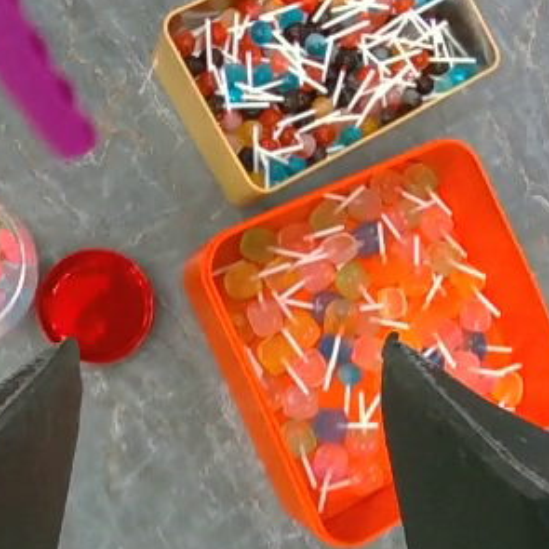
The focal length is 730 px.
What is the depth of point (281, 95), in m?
0.45
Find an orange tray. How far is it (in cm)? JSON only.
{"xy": [352, 520], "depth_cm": 41.6}
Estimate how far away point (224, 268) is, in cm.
43.8
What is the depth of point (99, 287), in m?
0.42
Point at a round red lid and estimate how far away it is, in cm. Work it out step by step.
Position in the image: (97, 300)
Opposite edges: (48, 272), (145, 334)
Apparent span = sqrt((145 - 48)^2 + (334 - 272)^2) = 115 px
Physical span ≈ 6.5 cm
Distance = focal length * physical span / apparent span = 730 * 6.5 / 115 = 41.3 cm
